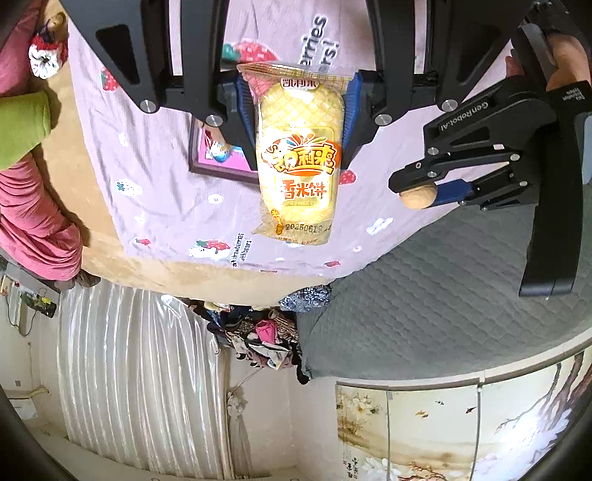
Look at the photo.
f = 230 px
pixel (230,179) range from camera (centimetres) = 44.9
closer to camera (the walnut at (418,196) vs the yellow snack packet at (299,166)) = yellow snack packet
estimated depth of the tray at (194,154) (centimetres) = 40.4
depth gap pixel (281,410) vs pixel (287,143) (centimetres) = 190.1
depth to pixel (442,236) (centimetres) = 69.1
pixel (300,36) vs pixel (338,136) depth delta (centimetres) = 15.0
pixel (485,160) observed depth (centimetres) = 9.6
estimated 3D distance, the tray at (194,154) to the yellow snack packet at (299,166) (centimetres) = 38.5
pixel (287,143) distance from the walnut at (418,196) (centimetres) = 12.3
